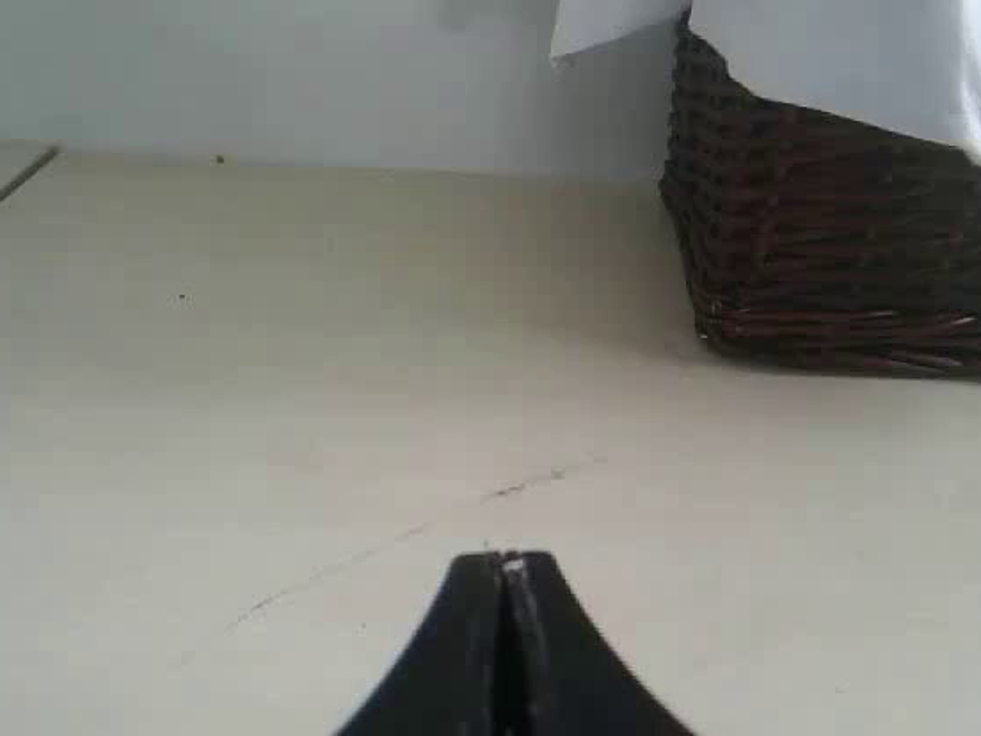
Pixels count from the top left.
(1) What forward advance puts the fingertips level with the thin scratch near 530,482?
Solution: 25.1cm
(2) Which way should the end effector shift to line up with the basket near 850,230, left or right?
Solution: right
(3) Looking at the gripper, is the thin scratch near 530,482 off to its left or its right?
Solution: right
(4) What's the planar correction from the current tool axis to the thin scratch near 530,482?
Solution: right 1.6cm, down 10.7cm
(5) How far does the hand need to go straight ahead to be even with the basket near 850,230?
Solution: 32.0cm
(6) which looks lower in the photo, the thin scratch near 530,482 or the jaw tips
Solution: the jaw tips
